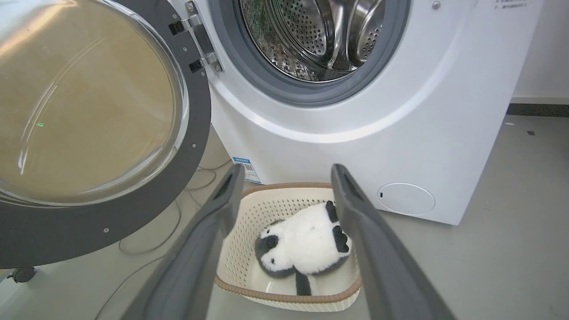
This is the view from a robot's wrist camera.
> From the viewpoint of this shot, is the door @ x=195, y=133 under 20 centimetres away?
Nope.
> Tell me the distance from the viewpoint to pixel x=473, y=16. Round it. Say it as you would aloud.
Twenty-four centimetres.
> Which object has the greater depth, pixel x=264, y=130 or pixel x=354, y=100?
Pixel x=264, y=130.
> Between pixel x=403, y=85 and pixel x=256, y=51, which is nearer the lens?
Pixel x=403, y=85.
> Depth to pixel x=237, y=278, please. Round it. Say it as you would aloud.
Forty-eight centimetres.
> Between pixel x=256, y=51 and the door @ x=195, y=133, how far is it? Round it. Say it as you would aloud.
Twenty-three centimetres.
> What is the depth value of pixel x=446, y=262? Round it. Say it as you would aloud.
Forty-five centimetres.
